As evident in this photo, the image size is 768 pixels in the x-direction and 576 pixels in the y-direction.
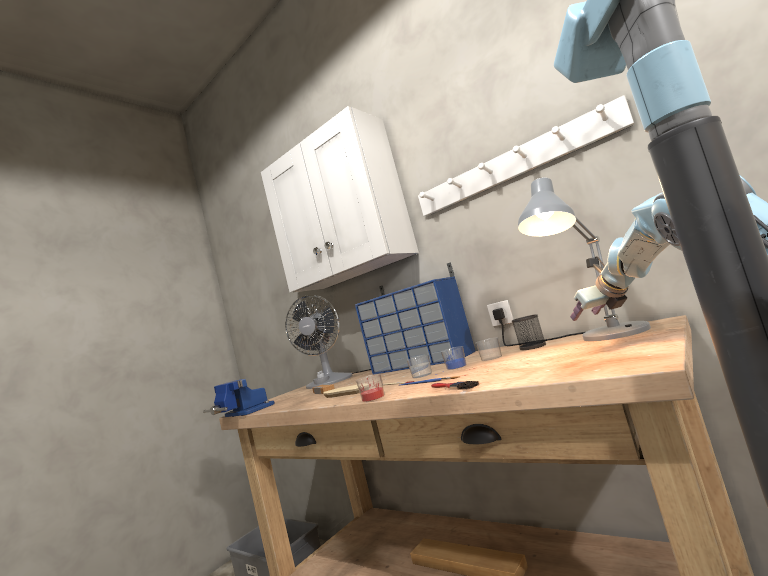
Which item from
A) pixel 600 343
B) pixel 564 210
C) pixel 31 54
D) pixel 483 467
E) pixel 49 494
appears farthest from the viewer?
pixel 31 54

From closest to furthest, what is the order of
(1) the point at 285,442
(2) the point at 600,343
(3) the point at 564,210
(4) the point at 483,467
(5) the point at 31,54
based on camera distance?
1. (3) the point at 564,210
2. (2) the point at 600,343
3. (1) the point at 285,442
4. (4) the point at 483,467
5. (5) the point at 31,54

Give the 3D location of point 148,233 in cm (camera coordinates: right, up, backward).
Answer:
(-140.2, 32.4, -235.4)

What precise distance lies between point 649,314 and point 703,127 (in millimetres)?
1032

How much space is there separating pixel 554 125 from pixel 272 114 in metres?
1.492

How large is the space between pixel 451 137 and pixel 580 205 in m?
0.546

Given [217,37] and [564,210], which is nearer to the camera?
[564,210]

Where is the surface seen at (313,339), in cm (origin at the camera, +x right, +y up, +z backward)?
(-31.2, -22.8, -175.1)

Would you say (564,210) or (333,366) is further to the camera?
(333,366)

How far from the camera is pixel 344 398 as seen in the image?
4.013 ft

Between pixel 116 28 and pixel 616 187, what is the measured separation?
2.360 meters

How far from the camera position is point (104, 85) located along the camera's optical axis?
2.278 meters

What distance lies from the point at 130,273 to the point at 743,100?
8.766 ft

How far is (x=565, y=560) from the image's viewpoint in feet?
3.912

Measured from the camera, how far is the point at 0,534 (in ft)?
5.275

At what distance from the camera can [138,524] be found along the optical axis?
6.436 feet

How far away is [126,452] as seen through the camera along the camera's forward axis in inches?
78.70

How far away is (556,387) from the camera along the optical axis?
0.760 m

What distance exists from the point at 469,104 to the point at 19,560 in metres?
2.565

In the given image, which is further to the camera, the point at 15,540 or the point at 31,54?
the point at 31,54

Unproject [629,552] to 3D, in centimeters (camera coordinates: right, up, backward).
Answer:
(71.8, -77.4, -115.7)

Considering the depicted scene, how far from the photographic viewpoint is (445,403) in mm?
914

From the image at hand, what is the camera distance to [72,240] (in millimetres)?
2053
